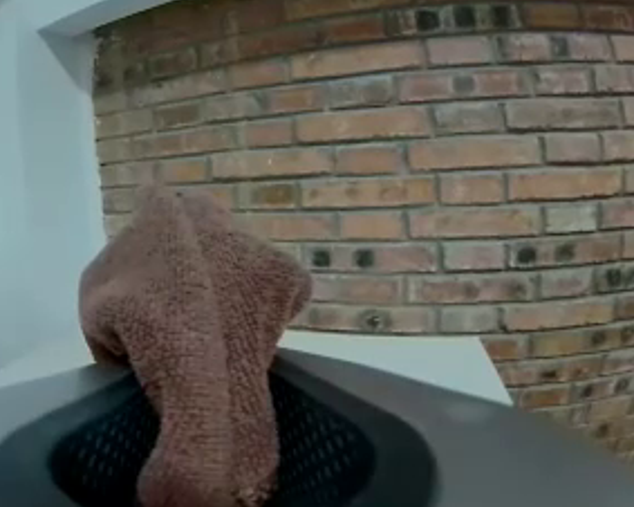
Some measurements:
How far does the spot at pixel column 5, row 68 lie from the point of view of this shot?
About 423 mm.
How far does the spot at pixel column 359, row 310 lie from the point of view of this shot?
About 671 mm.
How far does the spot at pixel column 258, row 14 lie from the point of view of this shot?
About 546 mm.
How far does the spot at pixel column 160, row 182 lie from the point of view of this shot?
About 655 mm.
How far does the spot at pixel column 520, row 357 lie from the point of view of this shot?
About 665 mm.
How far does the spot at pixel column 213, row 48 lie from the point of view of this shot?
About 570 mm.
